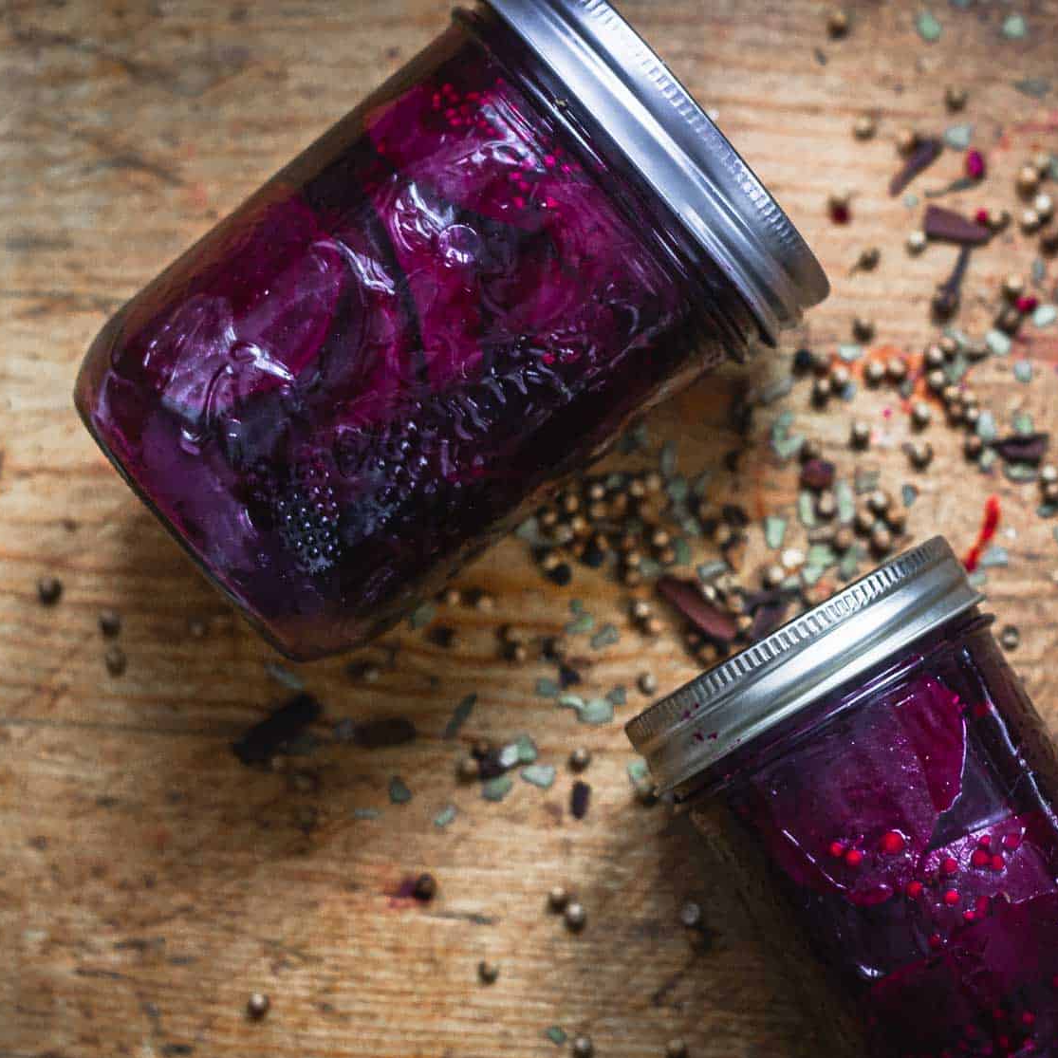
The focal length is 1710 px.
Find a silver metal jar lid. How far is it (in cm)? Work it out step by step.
Position in the image: (802, 661)
Endpoints: (644, 753), (962, 566)
Apparent size = √((962 − 644)² + (753 − 566)²) = 369 px
True size ≈ 7.2 cm
Depth = focal length × true size ÷ apparent size = 1710 × 7.2 ÷ 369 = 33.4 cm
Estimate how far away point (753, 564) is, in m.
0.393
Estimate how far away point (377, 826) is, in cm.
38.8
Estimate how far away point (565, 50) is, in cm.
32.2
